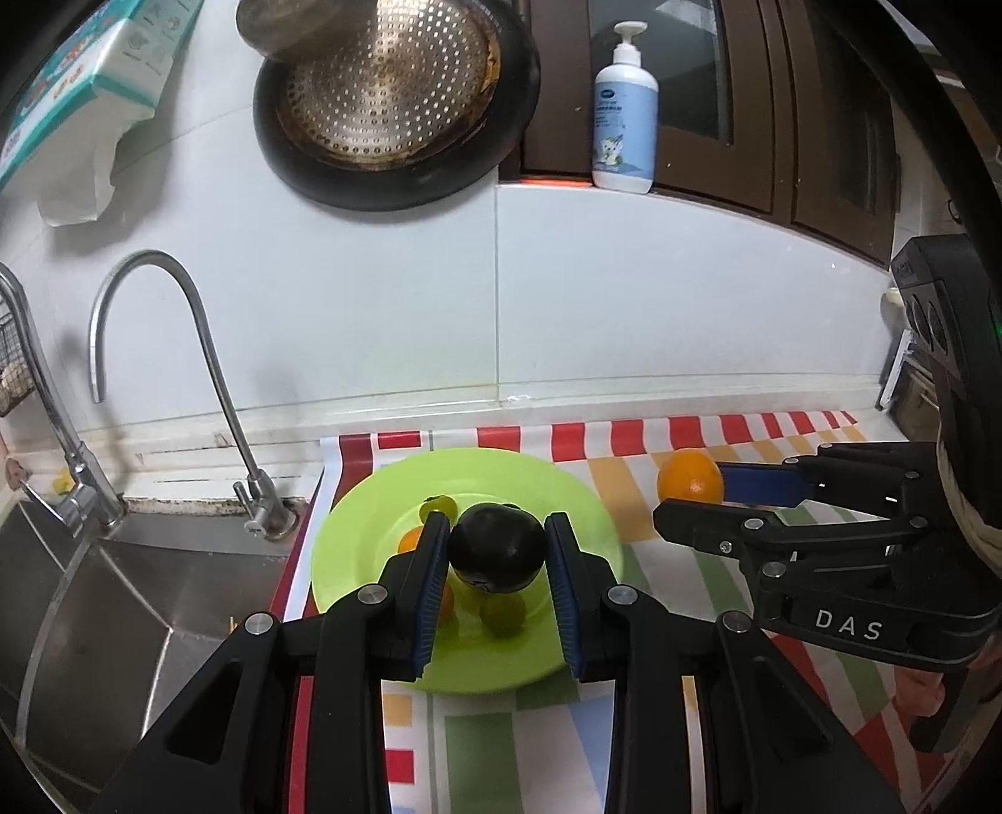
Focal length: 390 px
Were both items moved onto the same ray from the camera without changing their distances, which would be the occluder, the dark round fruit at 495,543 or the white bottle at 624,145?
the dark round fruit

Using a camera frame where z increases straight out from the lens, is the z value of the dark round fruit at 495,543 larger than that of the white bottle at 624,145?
no

